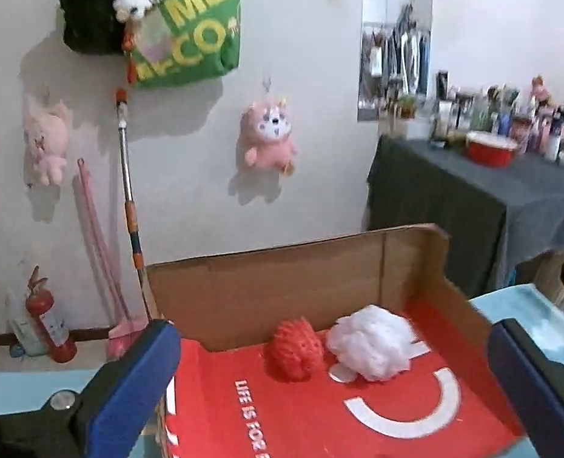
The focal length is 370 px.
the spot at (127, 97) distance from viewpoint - 107.7 cm.
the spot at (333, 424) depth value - 34.5 cm.
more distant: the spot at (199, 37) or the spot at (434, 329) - The spot at (199, 37).
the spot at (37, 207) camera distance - 115.2 cm.
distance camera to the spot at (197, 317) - 42.0 cm.
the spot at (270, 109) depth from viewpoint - 114.8 cm.
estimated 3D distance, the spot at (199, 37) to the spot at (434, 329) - 87.5 cm.
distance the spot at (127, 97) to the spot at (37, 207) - 52.8 cm.
